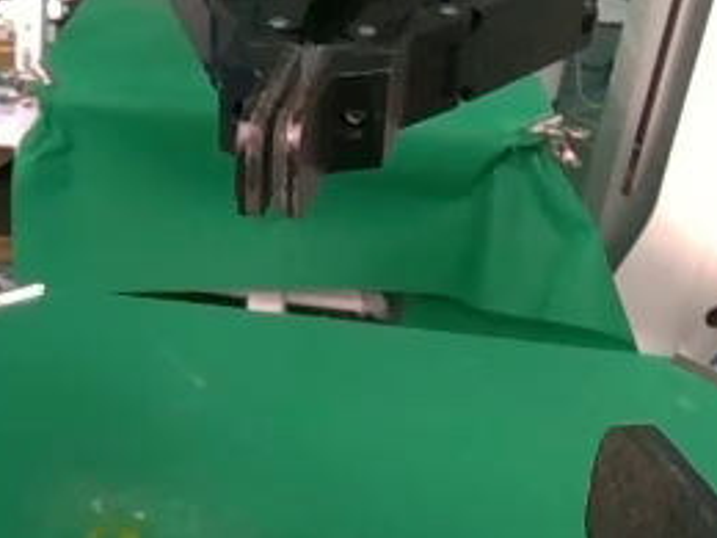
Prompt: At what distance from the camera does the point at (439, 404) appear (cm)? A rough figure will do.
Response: Seen from the camera, the point at (439, 404) lies at a depth of 86 centimeters.

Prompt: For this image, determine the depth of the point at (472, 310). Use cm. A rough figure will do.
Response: The distance between the lens and the point at (472, 310) is 151 centimeters.

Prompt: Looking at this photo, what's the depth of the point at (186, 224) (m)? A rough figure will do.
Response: In this image, the depth of the point at (186, 224) is roughly 1.45 meters.

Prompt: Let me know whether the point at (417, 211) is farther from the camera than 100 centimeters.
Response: Yes

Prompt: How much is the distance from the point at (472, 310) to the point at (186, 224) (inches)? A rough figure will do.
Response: The segment joining the point at (472, 310) and the point at (186, 224) has a length of 14 inches.

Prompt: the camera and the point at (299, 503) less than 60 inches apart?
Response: Yes

